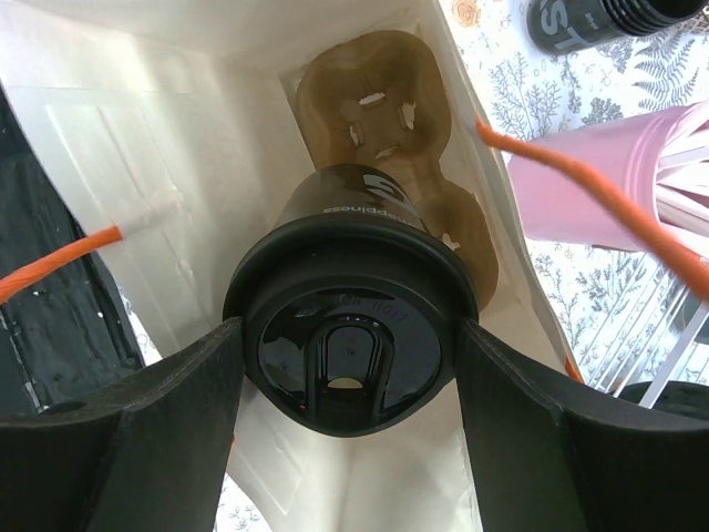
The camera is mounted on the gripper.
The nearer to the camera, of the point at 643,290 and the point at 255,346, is the point at 255,346.
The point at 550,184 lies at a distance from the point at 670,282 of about 29.1 cm.
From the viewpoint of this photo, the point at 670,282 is 52.1 cm away.
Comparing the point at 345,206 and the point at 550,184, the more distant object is the point at 550,184.
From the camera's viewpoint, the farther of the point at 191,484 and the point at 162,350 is the point at 162,350.
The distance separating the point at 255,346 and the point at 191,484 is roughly 5.0 cm.
